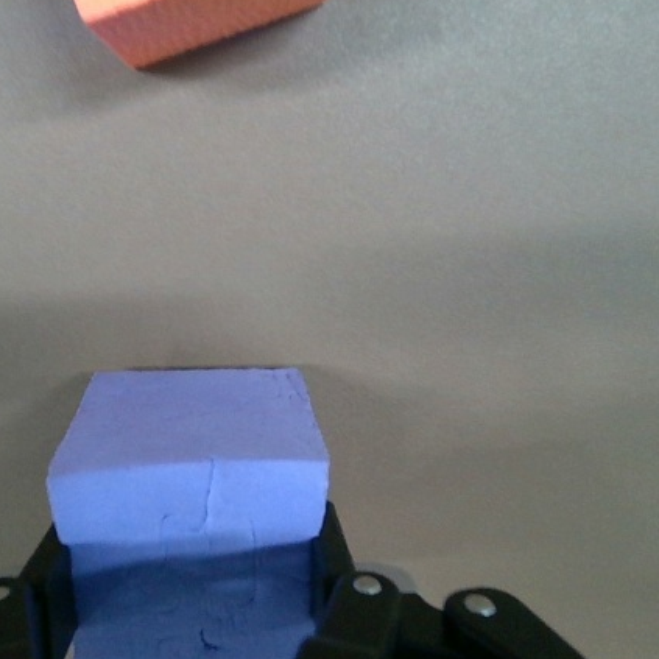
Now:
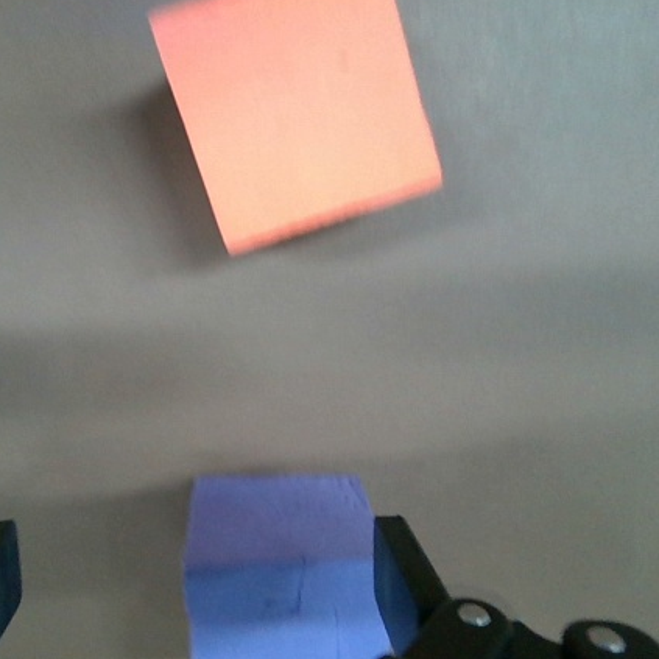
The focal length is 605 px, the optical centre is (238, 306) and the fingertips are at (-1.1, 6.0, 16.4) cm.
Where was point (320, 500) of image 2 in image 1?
[246, 393]
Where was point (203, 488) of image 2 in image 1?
[99, 385]
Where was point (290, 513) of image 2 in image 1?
[206, 410]
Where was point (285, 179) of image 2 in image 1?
out of view
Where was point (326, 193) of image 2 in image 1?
out of view
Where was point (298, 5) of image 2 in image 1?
out of view
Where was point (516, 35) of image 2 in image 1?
out of view
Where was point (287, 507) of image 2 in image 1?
[203, 403]
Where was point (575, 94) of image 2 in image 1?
out of view
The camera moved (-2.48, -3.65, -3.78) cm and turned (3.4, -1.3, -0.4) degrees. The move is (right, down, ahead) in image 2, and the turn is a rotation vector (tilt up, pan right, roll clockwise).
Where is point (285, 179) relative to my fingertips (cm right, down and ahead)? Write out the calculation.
Match in image 1: out of view, so can't triangulate
Depth by eye ~ 15.6 cm
Right of the camera = (x - centre x) * depth / focal length = (285 - 238) * 15.6 / 605 = 1.2 cm
Down from the camera = (y - centre y) * depth / focal length = (179 - 306) * 15.6 / 605 = -3.3 cm
Offset = (right, down, depth) - fingertips = (1.2, -3.3, 15.6) - (-1.1, 6.0, 16.4) = (2.3, -9.3, -0.8) cm
Between the fingers? no
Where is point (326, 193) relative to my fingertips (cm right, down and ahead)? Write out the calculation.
Match in image 1: out of view, so can't triangulate
Depth by eye ~ 15.6 cm
Right of the camera = (x - centre x) * depth / focal length = (326 - 238) * 15.6 / 605 = 2.3 cm
Down from the camera = (y - centre y) * depth / focal length = (193 - 306) * 15.6 / 605 = -2.9 cm
Offset = (right, down, depth) - fingertips = (2.3, -2.9, 15.6) - (-1.1, 6.0, 16.4) = (3.4, -8.9, -0.8) cm
Between the fingers? no
